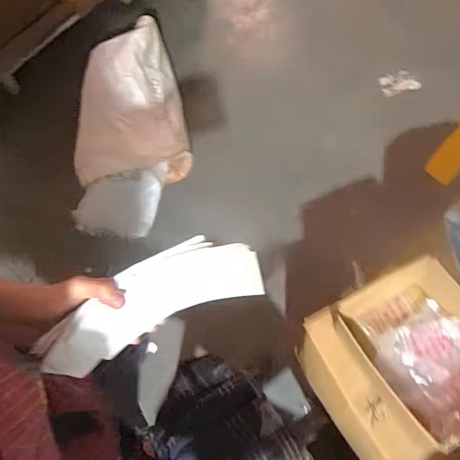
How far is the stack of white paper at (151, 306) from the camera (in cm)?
52.7
